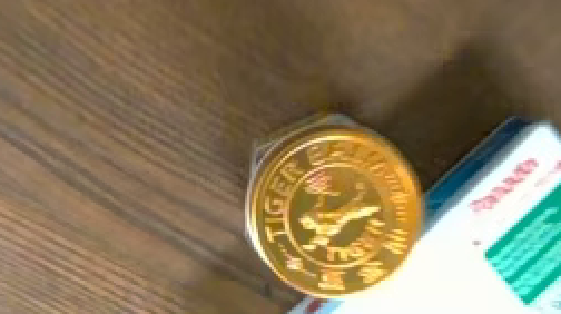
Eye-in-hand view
The gold lid at (332, 197) is roughly 4 centimetres across.
Along the camera's viewing axis, the gold lid at (332, 197) is 16 centimetres out.
